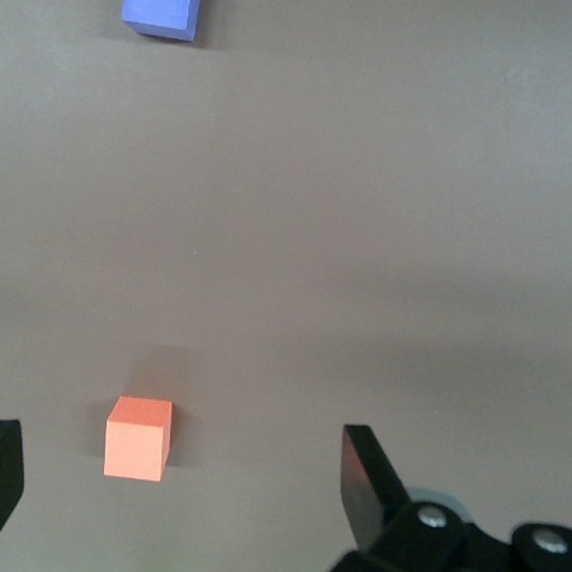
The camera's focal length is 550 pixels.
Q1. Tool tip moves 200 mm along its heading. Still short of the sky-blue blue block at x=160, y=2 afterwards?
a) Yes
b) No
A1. a

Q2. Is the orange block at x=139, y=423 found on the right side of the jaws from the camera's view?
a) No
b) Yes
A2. a

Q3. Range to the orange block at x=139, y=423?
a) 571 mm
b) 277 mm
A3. a

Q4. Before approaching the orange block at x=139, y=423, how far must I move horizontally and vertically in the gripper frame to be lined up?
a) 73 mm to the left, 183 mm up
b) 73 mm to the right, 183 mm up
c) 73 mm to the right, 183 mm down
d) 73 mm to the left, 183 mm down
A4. d

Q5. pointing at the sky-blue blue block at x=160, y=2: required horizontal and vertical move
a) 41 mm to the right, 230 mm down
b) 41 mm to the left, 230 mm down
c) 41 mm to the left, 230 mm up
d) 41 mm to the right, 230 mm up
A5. c

